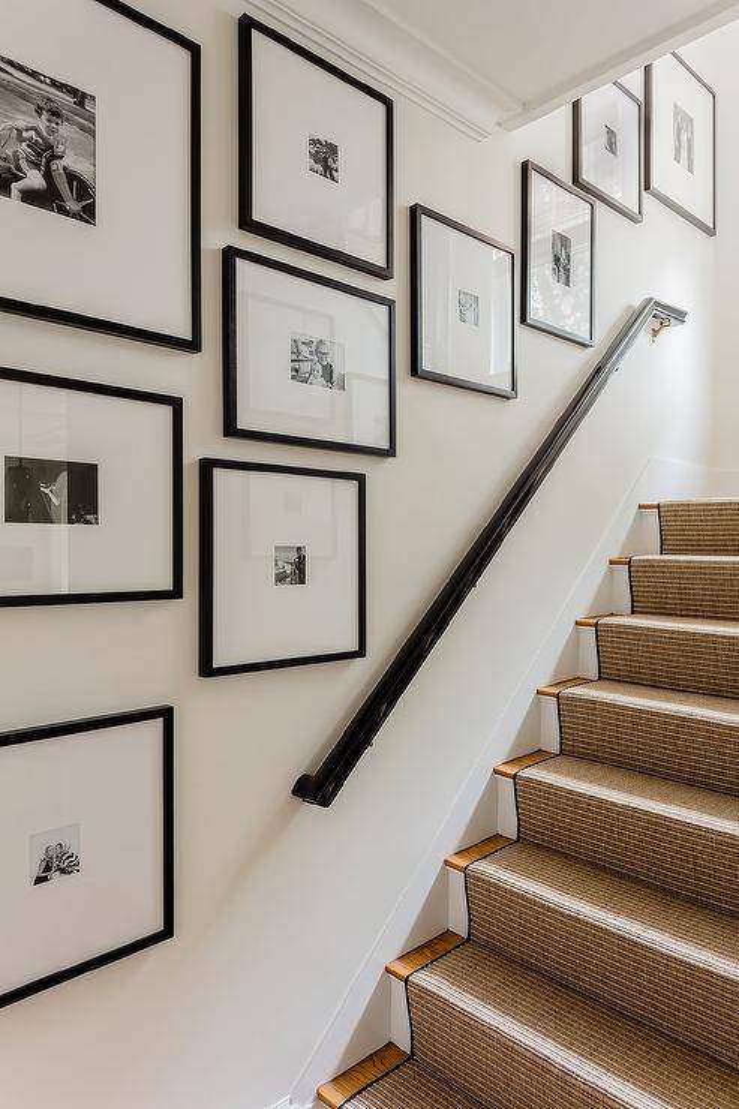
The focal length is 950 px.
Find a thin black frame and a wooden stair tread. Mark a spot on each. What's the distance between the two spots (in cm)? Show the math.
Thin black frame: at (251, 156), depth: about 143.1 cm
Wooden stair tread: at (362, 1075), depth: about 161.4 cm
Offset in the image plane: about 148.8 cm
Depth offset = 161.4 - 143.1 = 18.3 cm
Total distance = sqrt(offset in the image plane^2 + depth offset^2) = sqrt(148.8^2 + 18.3^2) = 149.9 cm
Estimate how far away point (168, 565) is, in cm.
135.2
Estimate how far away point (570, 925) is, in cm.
158.3
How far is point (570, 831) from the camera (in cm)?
176.5
